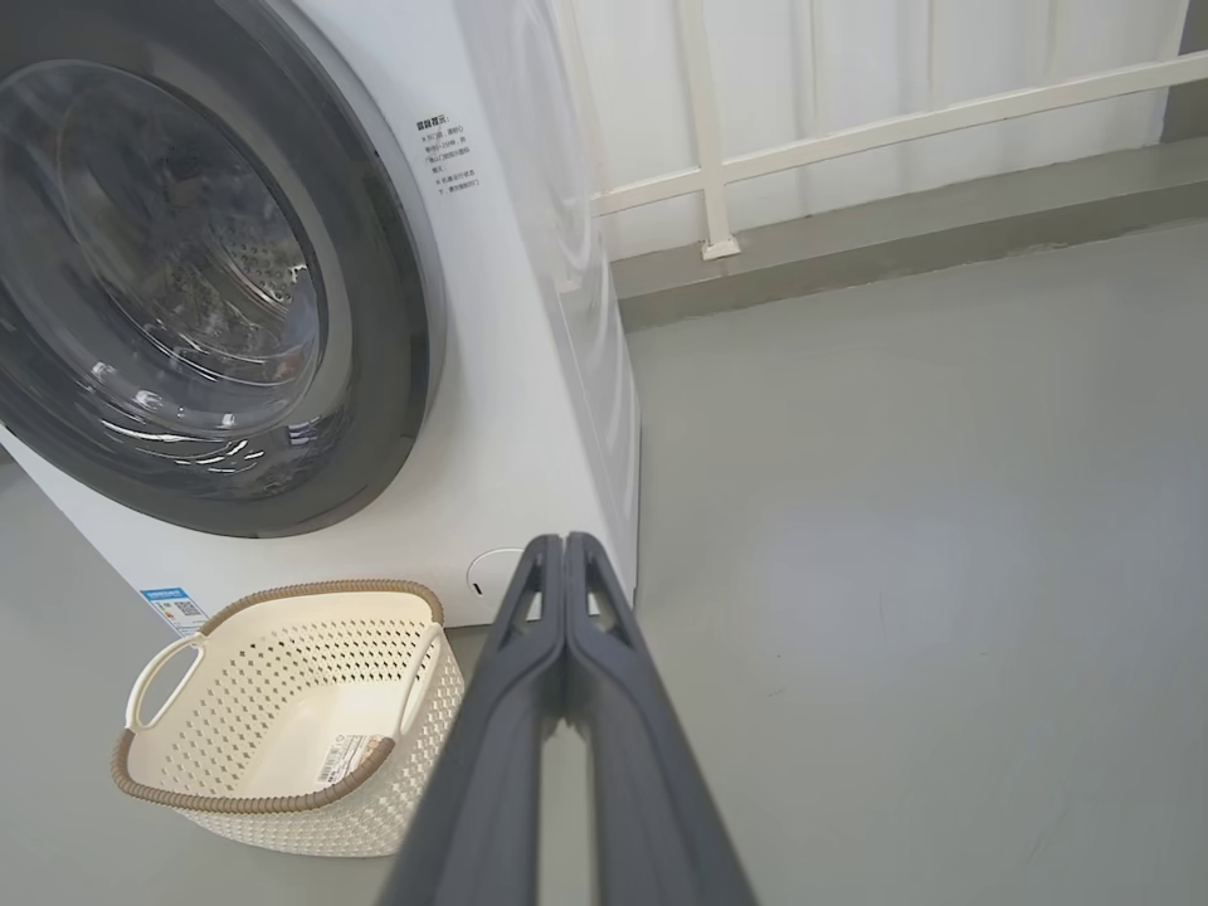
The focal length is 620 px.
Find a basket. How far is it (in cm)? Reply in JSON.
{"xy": [285, 750], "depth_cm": 63.4}
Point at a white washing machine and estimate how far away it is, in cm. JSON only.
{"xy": [374, 337], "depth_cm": 43.1}
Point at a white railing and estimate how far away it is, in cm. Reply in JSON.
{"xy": [743, 165], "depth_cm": 111.0}
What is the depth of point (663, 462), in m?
0.85
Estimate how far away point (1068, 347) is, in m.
0.80
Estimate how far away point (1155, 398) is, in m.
0.68
